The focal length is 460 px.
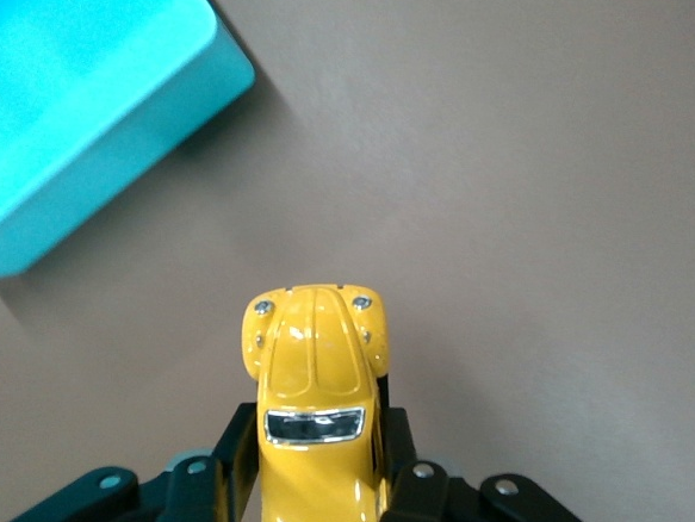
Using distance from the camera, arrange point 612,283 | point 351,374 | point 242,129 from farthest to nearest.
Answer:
point 242,129, point 612,283, point 351,374

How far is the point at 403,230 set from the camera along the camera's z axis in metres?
0.381

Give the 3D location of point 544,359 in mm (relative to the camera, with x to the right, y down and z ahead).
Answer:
(159, 80, 369)

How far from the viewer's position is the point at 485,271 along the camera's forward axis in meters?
0.372

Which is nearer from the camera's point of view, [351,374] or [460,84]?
[351,374]

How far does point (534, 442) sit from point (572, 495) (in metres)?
0.054

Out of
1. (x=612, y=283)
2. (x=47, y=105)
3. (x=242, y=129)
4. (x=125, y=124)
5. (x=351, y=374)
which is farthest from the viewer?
(x=47, y=105)

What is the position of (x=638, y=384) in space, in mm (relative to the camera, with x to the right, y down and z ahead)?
(230, 98, 359)

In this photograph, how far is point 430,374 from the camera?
1.259 ft

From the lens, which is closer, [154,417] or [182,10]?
[182,10]

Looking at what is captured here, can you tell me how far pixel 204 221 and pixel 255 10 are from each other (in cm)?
18.2

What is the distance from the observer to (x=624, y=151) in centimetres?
35.2

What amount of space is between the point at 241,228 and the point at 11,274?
0.780ft

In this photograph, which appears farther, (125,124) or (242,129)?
(242,129)

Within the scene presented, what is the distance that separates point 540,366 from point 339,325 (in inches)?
11.15

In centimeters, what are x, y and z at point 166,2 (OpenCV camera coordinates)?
(-15.6, -22.2, 40.1)

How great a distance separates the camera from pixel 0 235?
351 mm

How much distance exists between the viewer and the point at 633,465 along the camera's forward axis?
1.190 feet

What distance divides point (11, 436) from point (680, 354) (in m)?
0.609

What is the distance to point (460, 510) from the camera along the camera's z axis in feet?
0.348

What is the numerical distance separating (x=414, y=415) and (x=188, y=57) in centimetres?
31.8

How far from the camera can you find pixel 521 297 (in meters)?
0.369

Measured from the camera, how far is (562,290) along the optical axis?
14.33 inches
